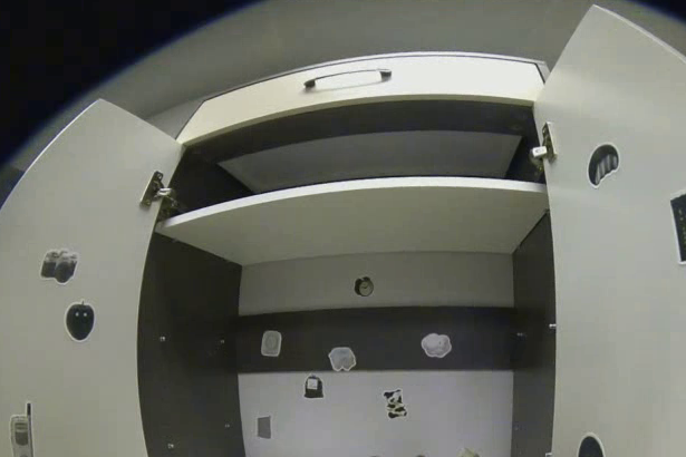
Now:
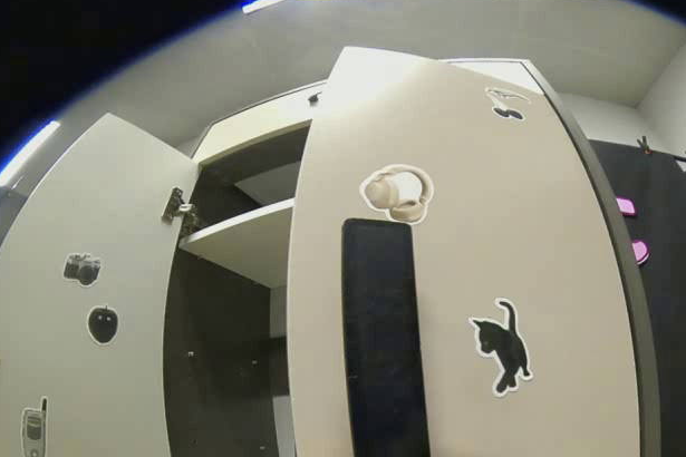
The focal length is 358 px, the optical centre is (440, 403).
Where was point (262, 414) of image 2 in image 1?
[227, 392]
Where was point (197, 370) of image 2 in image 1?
[169, 356]
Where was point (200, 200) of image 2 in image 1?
[180, 182]
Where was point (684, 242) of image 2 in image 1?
hidden
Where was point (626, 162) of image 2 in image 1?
hidden
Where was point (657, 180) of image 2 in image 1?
hidden
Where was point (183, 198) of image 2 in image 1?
[163, 182]
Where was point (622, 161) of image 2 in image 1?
hidden
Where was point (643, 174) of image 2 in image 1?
hidden
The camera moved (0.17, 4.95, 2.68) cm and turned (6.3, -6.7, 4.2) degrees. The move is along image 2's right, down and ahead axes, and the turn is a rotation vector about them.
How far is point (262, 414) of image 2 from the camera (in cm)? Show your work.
In image 1: (227, 392)
Lens distortion: too large to triangulate
Depth ≈ 58.6 cm
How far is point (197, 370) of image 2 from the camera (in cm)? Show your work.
In image 1: (169, 356)
Lens distortion: too large to triangulate
Depth ≈ 41.9 cm
